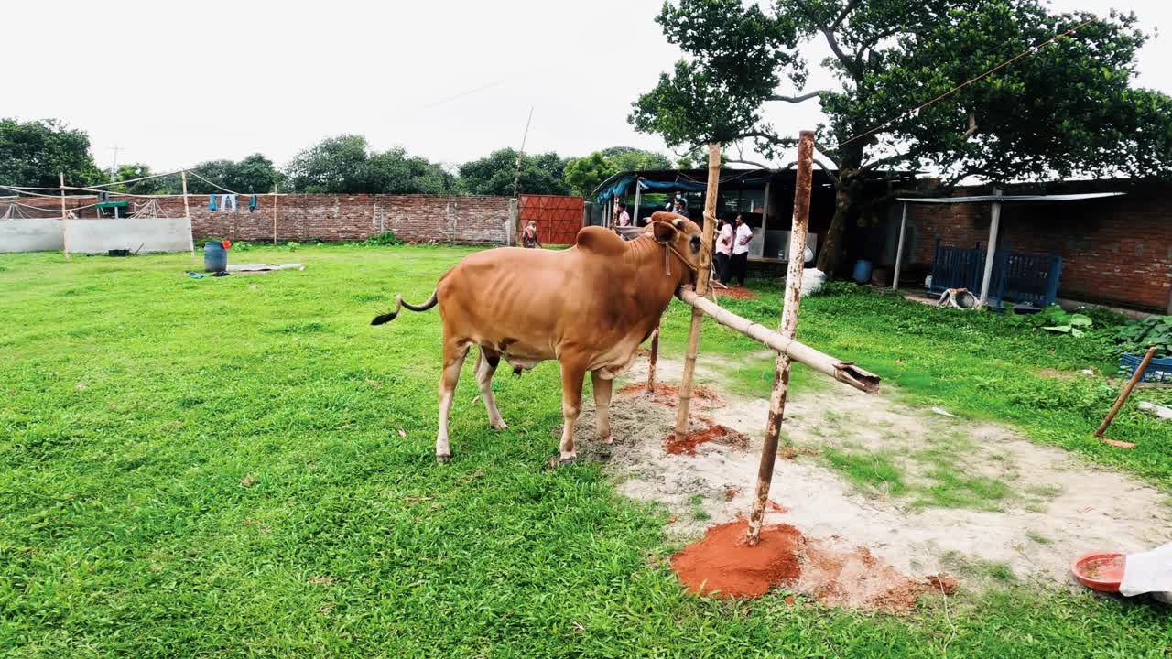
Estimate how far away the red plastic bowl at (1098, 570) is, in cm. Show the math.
Opposite edges: (1070, 570), (1124, 570)
Actual size ≈ 28.5 cm
Size in the image = 1124 - 1070 = 54 px
Focal length ≈ 670 px
Distance from the camera = focal length × actual size / size in the image = 670 × 28.5 / 54 = 353.6 cm
